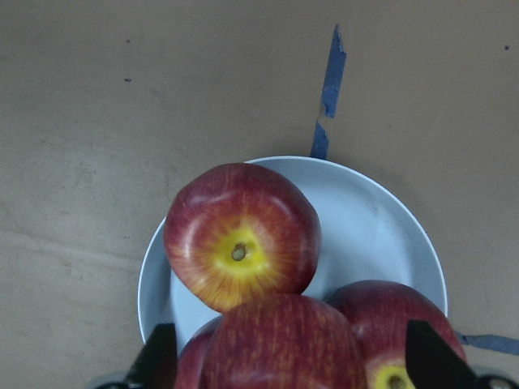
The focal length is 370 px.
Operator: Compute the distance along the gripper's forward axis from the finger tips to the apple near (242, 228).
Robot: 0.014 m
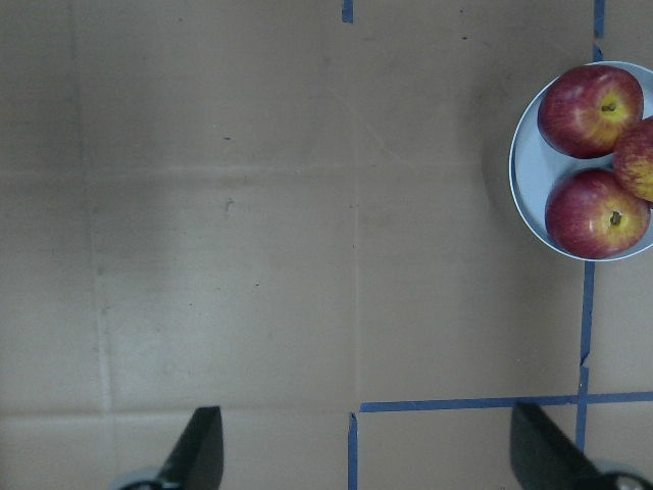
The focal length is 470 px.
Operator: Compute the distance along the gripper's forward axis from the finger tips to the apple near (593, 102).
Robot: 0.234 m
